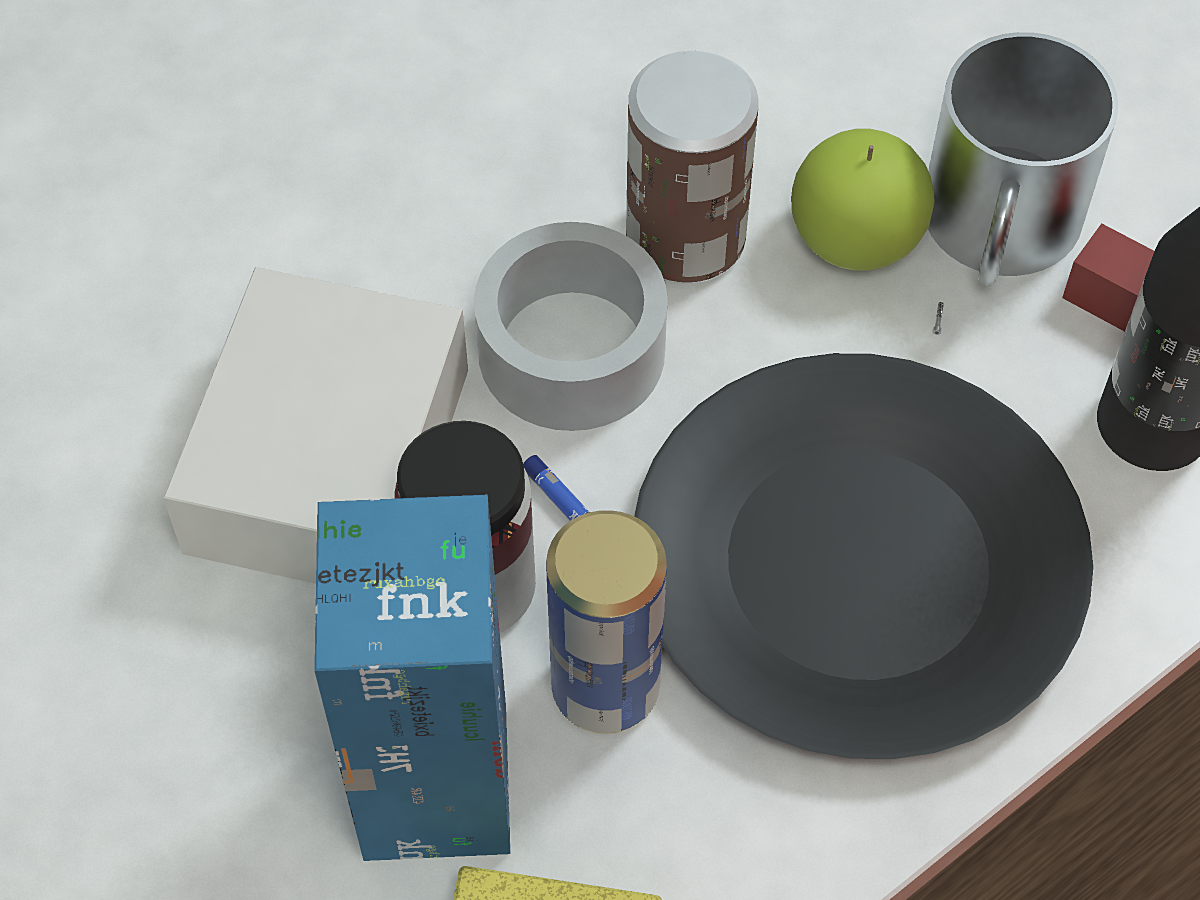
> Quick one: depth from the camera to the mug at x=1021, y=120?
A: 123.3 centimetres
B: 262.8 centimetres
A
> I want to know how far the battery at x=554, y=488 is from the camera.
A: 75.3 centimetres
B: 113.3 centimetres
B
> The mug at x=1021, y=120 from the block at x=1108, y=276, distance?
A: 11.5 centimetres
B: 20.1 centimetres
A
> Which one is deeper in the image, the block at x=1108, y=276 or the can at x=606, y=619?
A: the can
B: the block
B
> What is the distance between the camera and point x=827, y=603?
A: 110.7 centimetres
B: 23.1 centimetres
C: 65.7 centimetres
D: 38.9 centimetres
A
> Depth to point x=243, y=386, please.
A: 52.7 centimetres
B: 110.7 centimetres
B
